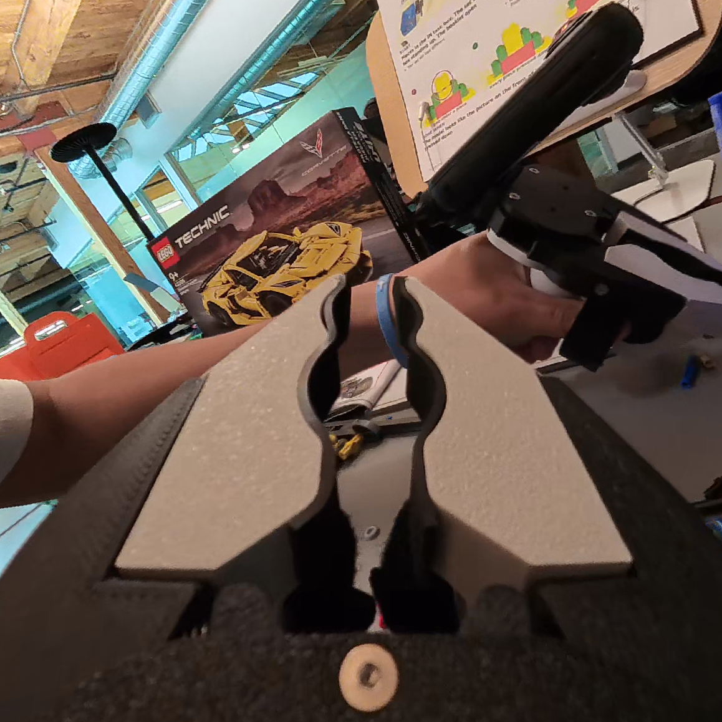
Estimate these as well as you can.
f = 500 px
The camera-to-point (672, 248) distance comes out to 24.9 cm.
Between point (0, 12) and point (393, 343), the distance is 549.8 cm.
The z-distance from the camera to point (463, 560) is 7.0 cm.
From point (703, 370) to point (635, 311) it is 6.2 cm.
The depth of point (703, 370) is 25.8 cm.
